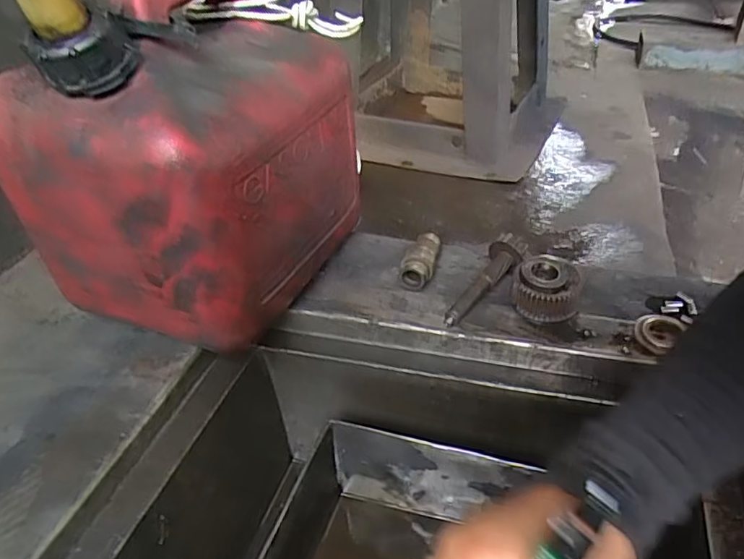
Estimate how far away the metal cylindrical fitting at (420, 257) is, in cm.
55.1
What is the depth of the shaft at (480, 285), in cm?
52.7
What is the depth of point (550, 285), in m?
0.502
